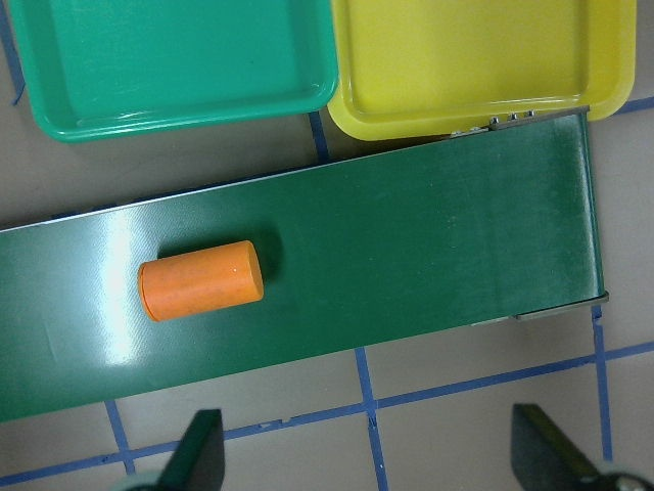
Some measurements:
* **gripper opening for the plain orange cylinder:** 4 cm.
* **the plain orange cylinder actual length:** 8 cm.
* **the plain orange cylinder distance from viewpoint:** 34 cm.
